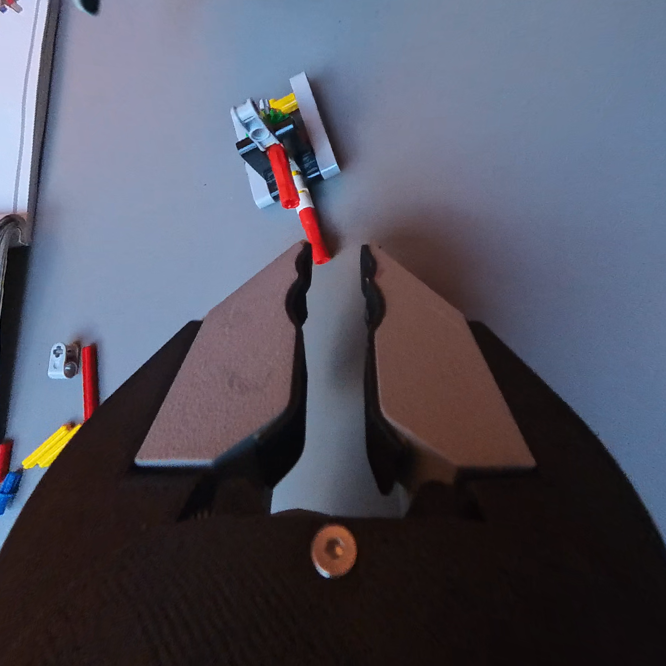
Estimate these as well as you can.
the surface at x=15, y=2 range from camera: 8.3in.
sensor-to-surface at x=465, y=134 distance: 6.2in.
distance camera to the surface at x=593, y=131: 5.8in.
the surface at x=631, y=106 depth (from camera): 5.7in.
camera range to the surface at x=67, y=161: 7.7in.
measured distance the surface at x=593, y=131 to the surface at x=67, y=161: 9.9in.
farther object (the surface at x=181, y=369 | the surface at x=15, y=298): The surface at x=15, y=298.
